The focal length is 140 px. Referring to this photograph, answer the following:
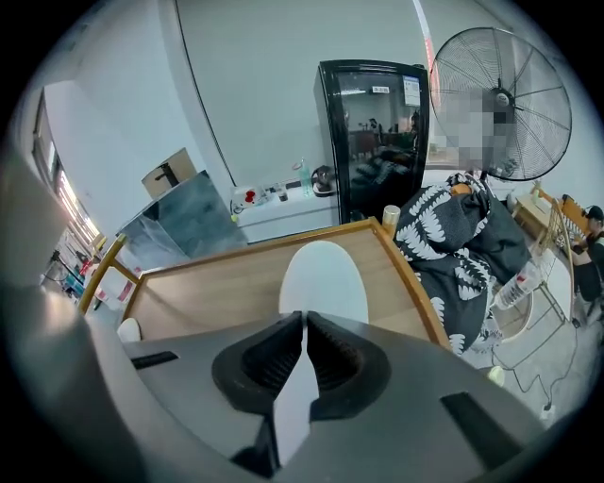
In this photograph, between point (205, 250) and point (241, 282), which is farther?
point (205, 250)

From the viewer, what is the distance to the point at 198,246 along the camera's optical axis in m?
0.670

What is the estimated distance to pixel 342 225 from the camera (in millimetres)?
240

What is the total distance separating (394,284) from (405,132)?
565mm

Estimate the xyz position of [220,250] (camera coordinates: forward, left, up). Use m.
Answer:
(0.854, 0.555, -0.049)

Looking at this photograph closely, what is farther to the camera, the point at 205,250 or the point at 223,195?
the point at 223,195

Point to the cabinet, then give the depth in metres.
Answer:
[373,131], 0.392 metres

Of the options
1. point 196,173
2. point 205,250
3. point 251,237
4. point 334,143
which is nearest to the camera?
point 334,143

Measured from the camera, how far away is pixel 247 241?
4.094ft

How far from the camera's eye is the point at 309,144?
91.4cm

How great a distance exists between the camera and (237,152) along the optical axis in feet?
3.019

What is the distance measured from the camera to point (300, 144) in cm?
91.3

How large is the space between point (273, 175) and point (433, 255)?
44.40 inches

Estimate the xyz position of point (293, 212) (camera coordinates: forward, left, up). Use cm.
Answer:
(108.1, 8.4, 23.5)

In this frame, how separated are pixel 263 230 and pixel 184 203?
2.165 ft

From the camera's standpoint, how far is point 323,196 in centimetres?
100.3

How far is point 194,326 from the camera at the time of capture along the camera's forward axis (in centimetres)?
18.2

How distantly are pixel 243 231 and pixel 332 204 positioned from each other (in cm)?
78.8
